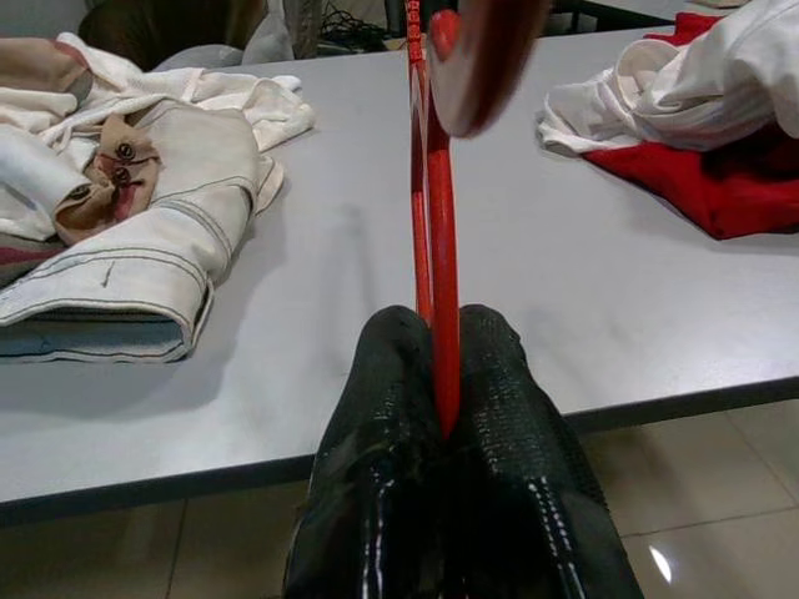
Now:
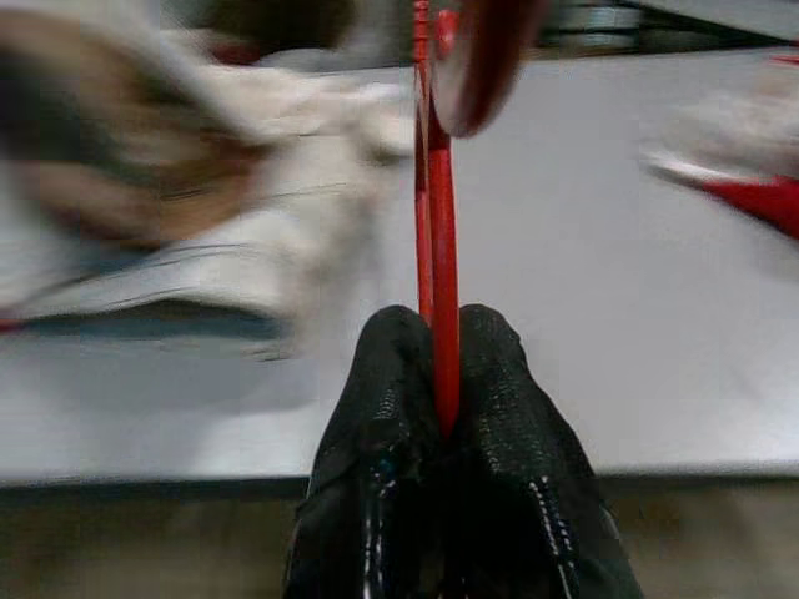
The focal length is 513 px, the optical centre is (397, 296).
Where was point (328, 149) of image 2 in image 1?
[228, 140]
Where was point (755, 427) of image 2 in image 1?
[629, 370]
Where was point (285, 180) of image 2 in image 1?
[181, 176]
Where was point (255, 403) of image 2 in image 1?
[162, 404]
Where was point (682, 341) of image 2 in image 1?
[568, 300]
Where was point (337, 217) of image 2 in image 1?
[238, 211]
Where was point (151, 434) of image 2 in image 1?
[52, 449]
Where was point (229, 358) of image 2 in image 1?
[132, 363]
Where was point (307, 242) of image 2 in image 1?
[206, 238]
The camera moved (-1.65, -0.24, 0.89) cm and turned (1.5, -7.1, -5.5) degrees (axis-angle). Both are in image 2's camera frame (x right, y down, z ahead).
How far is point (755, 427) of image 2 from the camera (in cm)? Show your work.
In image 1: (629, 370)
Lens distortion: small
With the camera's turn undone = (629, 370) rotated by (-1.5, 7.1, 5.5) degrees = (702, 416)
Shift in x = 702 − 755 = -53 px
Pixels from centre = 702 − 397 = 305 px
Depth = (focal length × move right − pixels from centre × move ahead) ÷ shift = (513 × (-1.65) − 305 × 0.89) ÷ (-53) = (-846.45 − 271.45) ÷ (-53) = -1117.9 ÷ (-53) = 21.1 cm
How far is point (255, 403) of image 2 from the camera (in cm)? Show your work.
In image 1: (162, 404)
Lens distortion: small
With the camera's turn undone = (162, 404) rotated by (-1.5, 7.1, 5.5) degrees = (225, 393)
Shift in x = 225 − 255 = -30 px
Pixels from centre = 225 − 397 = -172 px
Depth = (focal length × move right − pixels from centre × move ahead) ÷ shift = (513 × (-1.65) − (-172) × 0.89) ÷ (-30) = (-846.45 − (-153.08)) ÷ (-30) = -693.37 ÷ (-30) = 23.1 cm
